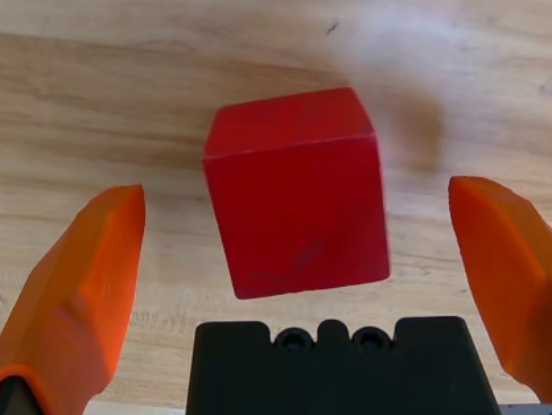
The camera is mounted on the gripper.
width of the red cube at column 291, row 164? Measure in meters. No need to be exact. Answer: I'd put it at 0.04 meters.
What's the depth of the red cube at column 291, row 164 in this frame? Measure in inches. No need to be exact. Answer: Around 5 inches.
